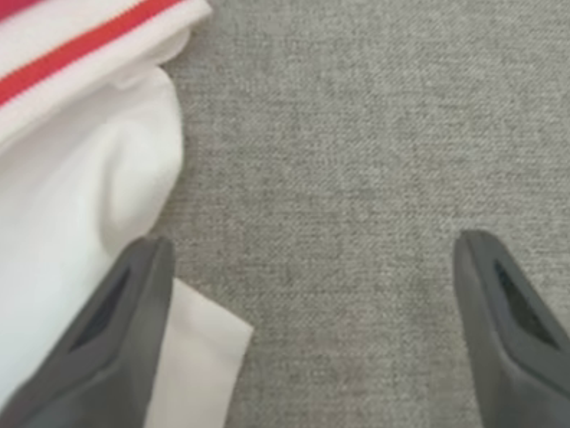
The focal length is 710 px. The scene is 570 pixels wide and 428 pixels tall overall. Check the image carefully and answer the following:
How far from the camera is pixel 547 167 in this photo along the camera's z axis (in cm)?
15.1

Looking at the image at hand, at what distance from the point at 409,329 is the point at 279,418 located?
3.0cm

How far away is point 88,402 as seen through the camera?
83 mm

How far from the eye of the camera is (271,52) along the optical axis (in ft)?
0.528

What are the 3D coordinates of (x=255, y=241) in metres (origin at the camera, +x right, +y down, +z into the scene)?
(-0.006, 0.005, 0.140)

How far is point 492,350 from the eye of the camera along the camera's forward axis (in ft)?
0.287

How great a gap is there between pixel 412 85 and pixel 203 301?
0.069 meters

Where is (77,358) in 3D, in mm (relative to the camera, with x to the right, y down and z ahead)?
(-25, 17, 87)

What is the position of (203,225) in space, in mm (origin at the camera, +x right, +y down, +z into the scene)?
(-16, 2, 141)

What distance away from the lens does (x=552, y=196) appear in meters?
0.148

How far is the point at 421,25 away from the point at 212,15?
0.049 meters

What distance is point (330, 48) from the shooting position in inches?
6.39

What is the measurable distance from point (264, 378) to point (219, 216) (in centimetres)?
3.3

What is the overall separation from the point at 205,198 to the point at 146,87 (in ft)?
0.079

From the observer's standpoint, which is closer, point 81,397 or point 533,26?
point 81,397

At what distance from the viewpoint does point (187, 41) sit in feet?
0.530

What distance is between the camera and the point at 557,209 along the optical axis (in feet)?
0.481

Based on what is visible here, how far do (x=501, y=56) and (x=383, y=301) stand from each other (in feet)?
0.226

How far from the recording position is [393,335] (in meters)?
0.133
